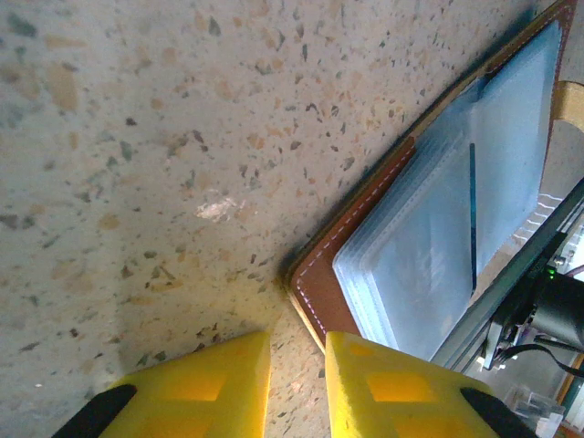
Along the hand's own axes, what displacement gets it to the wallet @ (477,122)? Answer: 5.6 centimeters right, 4.9 centimeters up, 4.6 centimeters forward
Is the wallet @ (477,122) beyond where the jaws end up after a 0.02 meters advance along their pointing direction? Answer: yes
